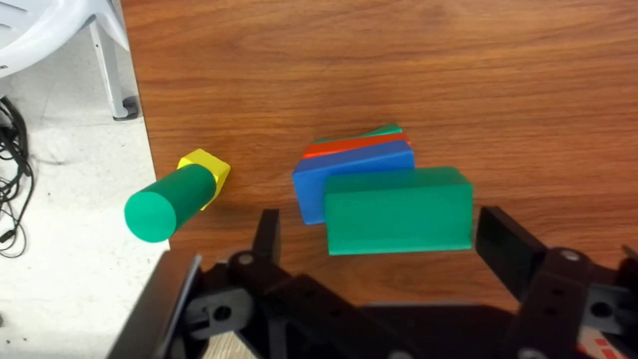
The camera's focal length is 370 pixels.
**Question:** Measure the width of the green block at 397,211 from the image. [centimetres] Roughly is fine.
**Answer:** 4 centimetres.

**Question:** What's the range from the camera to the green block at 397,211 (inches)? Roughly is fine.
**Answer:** 6 inches.

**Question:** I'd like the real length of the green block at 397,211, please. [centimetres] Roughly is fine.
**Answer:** 6 centimetres.

